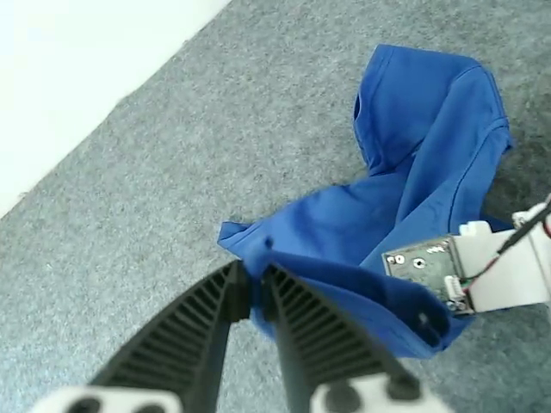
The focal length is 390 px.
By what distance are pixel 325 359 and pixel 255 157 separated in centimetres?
31.2

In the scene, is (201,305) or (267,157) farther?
(267,157)

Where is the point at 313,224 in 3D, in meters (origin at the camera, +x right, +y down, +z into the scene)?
(0.035, 0.015, 0.338)

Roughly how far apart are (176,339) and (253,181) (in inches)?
11.53

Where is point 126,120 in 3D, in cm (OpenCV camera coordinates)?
(-17.9, -10.6, 47.6)

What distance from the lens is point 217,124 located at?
0.42m

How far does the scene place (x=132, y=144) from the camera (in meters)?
0.46

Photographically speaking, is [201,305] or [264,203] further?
[264,203]

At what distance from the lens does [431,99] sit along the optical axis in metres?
0.30

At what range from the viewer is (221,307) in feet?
0.35

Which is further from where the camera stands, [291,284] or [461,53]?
[461,53]

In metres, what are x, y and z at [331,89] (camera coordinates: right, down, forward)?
(0.055, -0.113, 0.373)

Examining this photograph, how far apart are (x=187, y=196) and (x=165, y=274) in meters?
0.08

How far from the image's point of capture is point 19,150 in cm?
46.8

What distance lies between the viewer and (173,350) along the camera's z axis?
90mm

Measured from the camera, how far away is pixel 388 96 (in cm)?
31.6

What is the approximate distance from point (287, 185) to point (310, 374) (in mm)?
285

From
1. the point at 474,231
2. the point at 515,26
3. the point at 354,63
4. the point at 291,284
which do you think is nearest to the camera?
the point at 291,284

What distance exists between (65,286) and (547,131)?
492mm

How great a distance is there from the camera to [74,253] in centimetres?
45.5

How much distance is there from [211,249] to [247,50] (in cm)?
22.1

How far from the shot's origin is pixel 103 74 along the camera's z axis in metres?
0.45

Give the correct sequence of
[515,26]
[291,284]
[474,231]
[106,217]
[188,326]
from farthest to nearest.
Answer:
[106,217] > [515,26] > [474,231] > [291,284] > [188,326]
